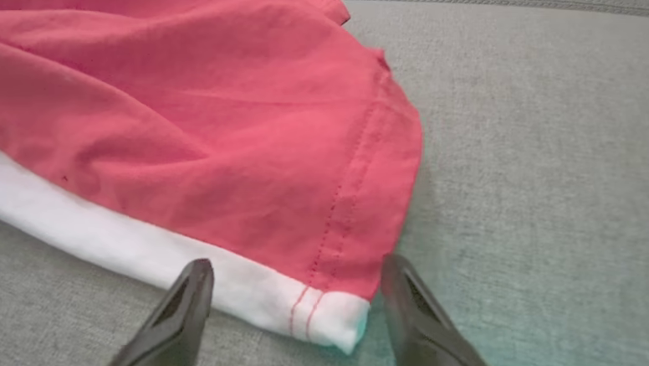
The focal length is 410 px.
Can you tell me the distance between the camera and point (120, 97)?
146mm

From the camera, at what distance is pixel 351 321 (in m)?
0.104

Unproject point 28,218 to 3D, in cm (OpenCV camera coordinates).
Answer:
(-10.2, 1.1, 13.3)

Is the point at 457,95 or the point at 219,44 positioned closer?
the point at 219,44

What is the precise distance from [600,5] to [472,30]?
0.954 ft

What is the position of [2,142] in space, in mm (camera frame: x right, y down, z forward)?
(-119, -16, 146)

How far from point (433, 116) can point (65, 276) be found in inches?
6.03

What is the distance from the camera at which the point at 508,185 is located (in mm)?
148

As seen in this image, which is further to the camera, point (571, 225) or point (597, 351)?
point (571, 225)

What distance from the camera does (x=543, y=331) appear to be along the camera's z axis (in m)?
0.108

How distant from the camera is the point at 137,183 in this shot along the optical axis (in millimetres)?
130

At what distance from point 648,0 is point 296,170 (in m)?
0.504

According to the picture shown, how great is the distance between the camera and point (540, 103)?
0.616ft

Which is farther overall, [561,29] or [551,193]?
[561,29]

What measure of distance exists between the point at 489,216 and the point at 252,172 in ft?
0.252

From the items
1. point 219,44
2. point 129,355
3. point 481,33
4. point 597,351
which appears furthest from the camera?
point 481,33

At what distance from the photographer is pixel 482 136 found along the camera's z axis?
16.9 cm

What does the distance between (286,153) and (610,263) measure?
3.93 inches

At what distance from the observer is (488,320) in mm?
110

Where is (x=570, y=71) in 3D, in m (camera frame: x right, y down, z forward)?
(0.116, -0.052, 0.212)

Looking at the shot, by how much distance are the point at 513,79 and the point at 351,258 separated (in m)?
0.139

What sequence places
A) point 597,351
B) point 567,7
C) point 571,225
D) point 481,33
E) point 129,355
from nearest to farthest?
point 129,355 < point 597,351 < point 571,225 < point 481,33 < point 567,7

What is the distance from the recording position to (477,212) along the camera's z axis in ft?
0.453
